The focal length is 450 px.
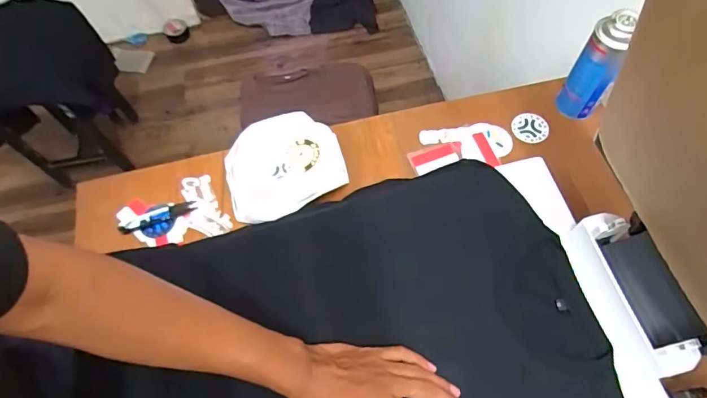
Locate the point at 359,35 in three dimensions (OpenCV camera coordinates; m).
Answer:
(0.029, -0.736, 2.016)

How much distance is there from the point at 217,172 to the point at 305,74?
51.8 centimetres

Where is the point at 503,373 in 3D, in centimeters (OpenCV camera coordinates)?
(16.3, 18.9, 48.5)

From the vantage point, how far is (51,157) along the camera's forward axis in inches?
65.06

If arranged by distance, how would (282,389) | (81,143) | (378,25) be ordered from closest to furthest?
(282,389) < (81,143) < (378,25)

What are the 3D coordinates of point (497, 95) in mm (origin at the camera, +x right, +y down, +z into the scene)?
(252, -182, 784)

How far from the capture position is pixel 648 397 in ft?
1.54

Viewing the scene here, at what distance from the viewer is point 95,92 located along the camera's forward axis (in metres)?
1.31

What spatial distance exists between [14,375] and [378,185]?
0.45 metres

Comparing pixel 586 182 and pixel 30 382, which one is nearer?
pixel 30 382

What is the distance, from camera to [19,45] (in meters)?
1.22

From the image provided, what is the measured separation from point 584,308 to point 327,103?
31.60 inches

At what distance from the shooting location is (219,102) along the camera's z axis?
1.83 m

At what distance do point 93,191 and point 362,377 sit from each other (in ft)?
1.85

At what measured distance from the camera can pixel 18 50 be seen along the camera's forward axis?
1218 millimetres

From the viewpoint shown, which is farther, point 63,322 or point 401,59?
point 401,59

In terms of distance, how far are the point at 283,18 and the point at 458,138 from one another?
157.8cm

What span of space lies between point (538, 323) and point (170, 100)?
172.2 centimetres

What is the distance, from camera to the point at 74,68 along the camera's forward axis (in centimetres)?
125.5

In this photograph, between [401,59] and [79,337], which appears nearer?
[79,337]

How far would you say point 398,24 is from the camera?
2.08 meters

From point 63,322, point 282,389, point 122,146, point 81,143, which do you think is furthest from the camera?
point 122,146

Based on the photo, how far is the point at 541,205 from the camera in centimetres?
58.4
